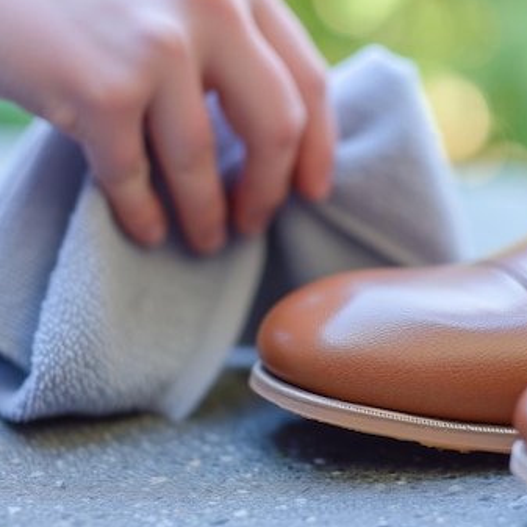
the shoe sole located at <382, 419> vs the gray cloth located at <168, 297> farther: The gray cloth.
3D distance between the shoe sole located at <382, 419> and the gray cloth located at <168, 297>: 14.2 cm.
